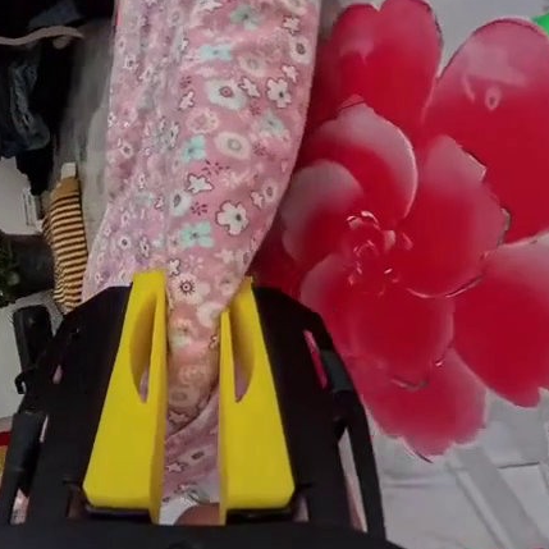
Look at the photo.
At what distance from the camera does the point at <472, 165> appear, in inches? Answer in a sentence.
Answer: In camera coordinates, the point at <472, 165> has a depth of 4.0 in.
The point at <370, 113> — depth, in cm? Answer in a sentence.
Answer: The distance from the camera to the point at <370, 113> is 12.3 cm.
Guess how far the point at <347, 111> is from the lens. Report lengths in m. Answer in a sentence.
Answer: The distance from the camera to the point at <347, 111> is 0.130 m.
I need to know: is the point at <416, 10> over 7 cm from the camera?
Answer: yes
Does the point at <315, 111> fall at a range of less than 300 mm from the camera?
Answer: yes
